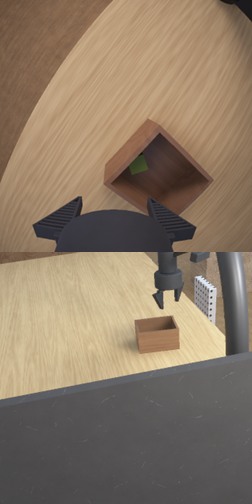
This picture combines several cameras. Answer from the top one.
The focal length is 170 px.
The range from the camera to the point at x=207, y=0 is 9.1 in.
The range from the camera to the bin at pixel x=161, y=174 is 10.6 in.
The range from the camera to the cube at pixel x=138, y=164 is 9.4 in.
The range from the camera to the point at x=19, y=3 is 31.1 in.
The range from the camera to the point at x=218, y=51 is 9.8 in.
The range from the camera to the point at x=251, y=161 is 11.4 in.
